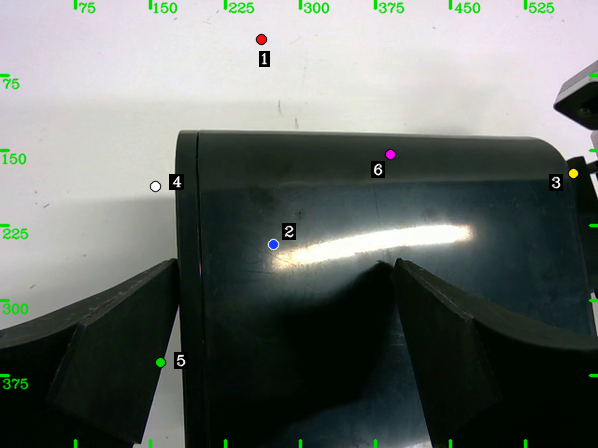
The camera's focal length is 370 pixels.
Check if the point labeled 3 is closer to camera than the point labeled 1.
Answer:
yes
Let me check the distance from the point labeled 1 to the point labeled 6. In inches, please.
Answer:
about 9.8 inches
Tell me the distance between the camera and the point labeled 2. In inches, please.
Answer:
about 5.2 inches
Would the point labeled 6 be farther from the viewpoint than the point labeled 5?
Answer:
yes
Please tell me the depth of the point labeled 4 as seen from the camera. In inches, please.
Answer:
about 12.1 inches
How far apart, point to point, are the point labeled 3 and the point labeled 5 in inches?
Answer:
about 11.9 inches
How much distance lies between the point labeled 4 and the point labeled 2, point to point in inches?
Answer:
about 8.3 inches
